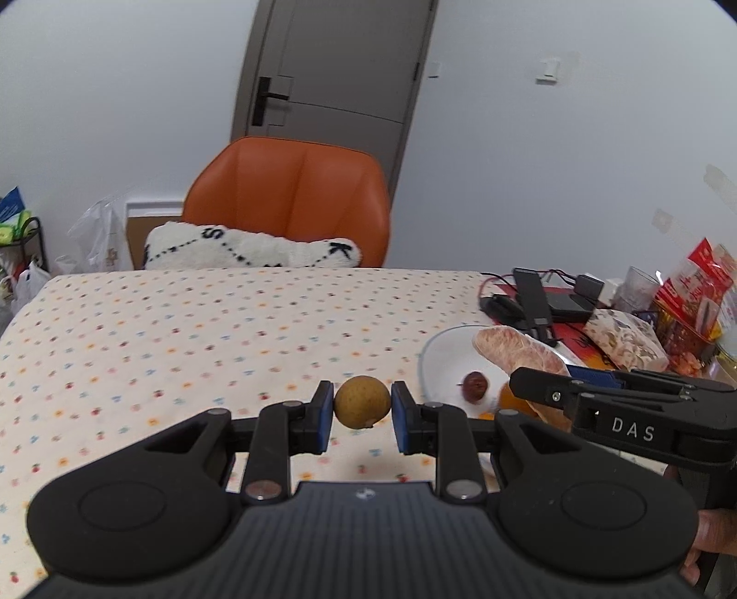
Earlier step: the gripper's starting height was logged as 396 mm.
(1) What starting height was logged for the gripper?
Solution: The gripper's starting height was logged as 396 mm.
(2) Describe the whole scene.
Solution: A black gripper holds a small round brownish object above a table with a pale, floral-patterned cover. A plate with several items sits on the right, near some dark electronics and red packaging. Behind the table are an orange-brown chair, a grey door and pale walls.
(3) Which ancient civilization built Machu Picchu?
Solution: The Inca
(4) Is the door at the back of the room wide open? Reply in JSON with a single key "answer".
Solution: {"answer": "no"}
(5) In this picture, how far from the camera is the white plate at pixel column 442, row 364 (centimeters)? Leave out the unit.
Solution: 31
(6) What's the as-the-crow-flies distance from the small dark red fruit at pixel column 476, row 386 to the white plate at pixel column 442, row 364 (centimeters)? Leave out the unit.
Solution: 4
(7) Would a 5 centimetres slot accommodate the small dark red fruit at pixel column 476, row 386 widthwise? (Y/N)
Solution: Y
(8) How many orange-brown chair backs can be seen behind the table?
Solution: Just one
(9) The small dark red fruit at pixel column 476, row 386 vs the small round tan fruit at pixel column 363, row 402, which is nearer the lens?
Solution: small round tan fruit
